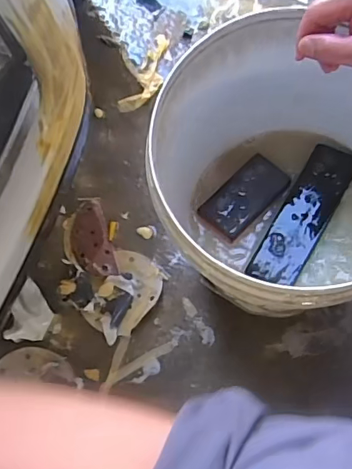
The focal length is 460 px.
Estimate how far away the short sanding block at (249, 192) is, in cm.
68.1
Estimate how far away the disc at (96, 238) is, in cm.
80.8
